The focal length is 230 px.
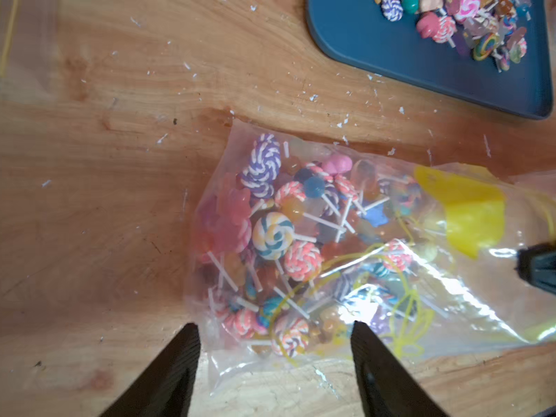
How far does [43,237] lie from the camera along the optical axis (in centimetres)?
12.9

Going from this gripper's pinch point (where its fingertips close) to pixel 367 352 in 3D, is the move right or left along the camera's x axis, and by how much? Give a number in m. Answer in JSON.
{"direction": "right", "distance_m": 0.031}

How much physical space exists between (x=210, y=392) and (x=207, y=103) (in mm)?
186

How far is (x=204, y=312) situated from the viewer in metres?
0.148

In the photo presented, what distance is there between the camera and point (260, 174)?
14.4cm

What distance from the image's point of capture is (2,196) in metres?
0.123

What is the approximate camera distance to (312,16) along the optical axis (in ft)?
0.640

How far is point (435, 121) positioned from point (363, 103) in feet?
0.318

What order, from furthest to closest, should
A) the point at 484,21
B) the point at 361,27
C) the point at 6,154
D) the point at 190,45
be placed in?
the point at 484,21 > the point at 361,27 > the point at 190,45 > the point at 6,154

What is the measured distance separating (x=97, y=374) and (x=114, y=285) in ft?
0.153

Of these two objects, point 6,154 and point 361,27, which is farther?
point 361,27

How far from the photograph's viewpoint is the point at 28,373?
0.124 m

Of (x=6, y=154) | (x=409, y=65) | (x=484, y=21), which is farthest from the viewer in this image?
(x=484, y=21)

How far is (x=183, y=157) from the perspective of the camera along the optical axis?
15.8cm

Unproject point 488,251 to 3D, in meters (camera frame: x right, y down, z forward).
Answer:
(0.142, 0.027, 0.162)

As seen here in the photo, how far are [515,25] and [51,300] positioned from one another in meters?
0.554

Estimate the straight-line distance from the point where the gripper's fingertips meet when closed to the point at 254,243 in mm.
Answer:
51

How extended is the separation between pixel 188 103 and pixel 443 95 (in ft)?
0.894

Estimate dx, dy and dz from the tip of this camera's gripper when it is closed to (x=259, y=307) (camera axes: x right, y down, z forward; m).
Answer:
(-0.009, 0.006, 0.041)

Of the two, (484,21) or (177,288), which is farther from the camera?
(484,21)

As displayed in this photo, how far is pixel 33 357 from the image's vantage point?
0.410 feet

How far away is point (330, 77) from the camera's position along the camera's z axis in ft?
0.680

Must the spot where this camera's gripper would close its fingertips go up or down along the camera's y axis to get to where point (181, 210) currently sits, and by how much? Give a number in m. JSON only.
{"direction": "up", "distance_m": 0.047}

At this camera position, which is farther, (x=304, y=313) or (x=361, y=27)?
(x=361, y=27)

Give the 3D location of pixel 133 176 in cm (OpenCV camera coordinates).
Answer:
(-9.2, -1.9, 14.7)

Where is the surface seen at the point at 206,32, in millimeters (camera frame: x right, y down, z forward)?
(-53, -122, 169)

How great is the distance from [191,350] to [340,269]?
0.091 m
